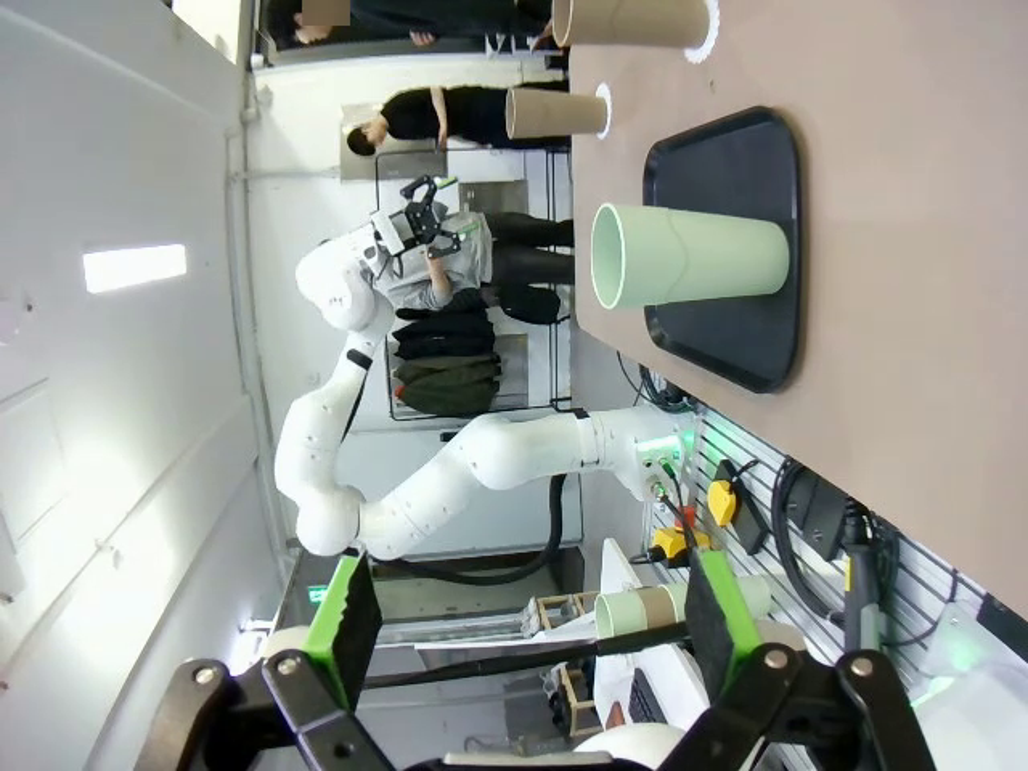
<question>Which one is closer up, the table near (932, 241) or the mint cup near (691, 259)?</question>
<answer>I'd say the table.</answer>
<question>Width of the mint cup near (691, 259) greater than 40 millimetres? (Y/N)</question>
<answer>Y.</answer>
